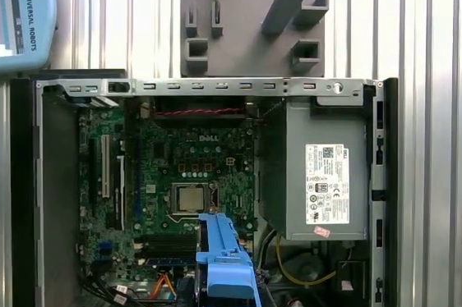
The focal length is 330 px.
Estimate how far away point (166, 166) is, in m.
0.451
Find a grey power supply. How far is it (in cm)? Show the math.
Position in the image: (326, 178)
Edge pixels: (317, 115), (317, 239)
Size in pixels = 239 - 115 = 124 px
True size ≈ 12.0 cm
Depth = focal length × true size / size in pixels = 330 × 12.0 / 124 = 31.9 cm
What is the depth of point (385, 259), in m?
0.304
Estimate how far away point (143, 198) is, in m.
0.451
